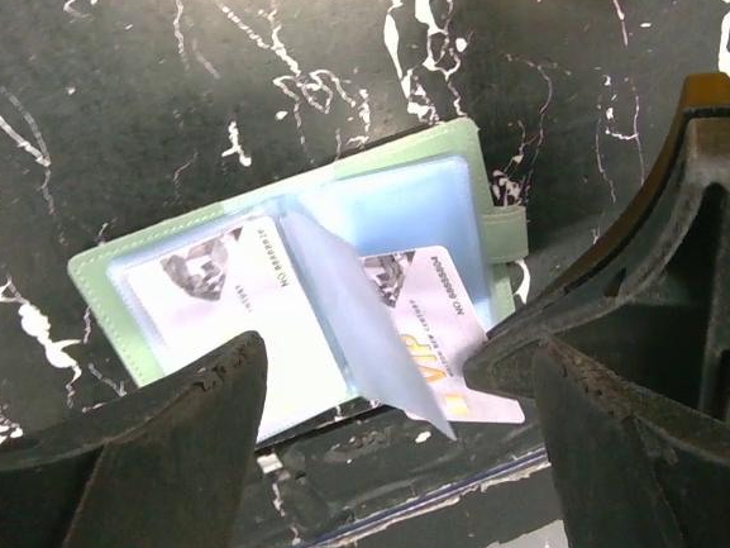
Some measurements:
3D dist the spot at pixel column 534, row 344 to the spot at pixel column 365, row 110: 4.2 in.
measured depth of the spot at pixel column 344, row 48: 7.7 in.
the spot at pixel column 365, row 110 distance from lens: 8.1 in.
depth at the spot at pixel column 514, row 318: 7.1 in.
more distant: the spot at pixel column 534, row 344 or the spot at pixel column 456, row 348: The spot at pixel column 456, row 348.
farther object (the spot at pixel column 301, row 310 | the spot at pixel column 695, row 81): The spot at pixel column 301, row 310.
